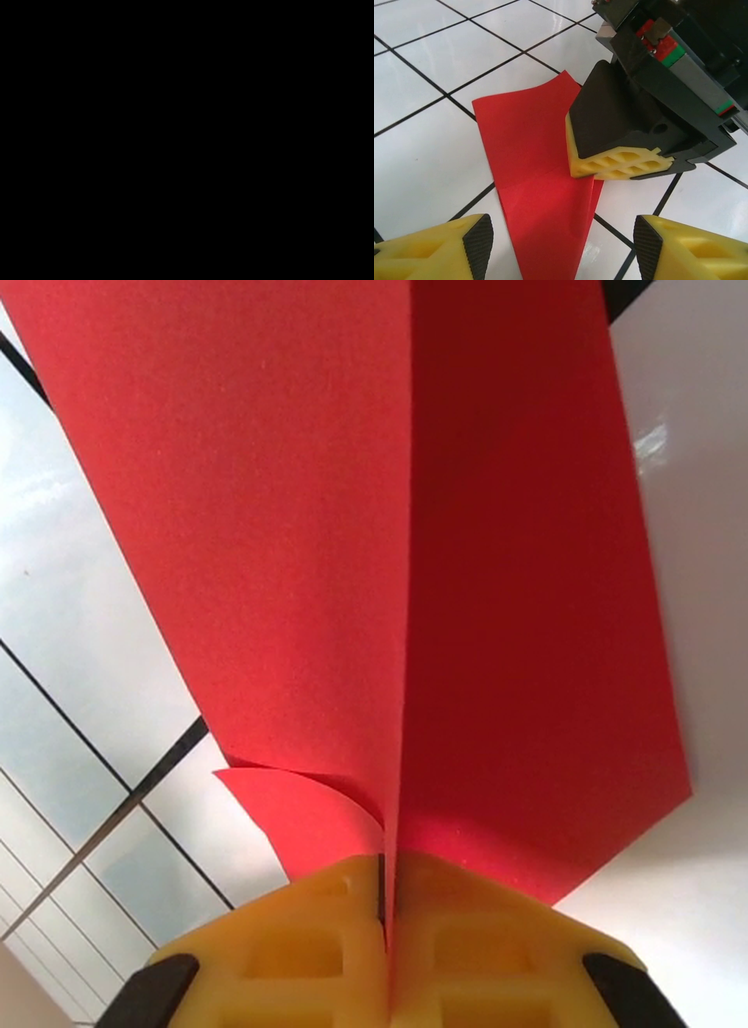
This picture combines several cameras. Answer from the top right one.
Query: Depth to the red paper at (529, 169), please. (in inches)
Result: 6.9 inches
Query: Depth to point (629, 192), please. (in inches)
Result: 6.7 inches
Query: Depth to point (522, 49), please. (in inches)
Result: 10.4 inches
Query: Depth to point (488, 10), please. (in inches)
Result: 12.3 inches
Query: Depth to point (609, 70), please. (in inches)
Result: 4.9 inches
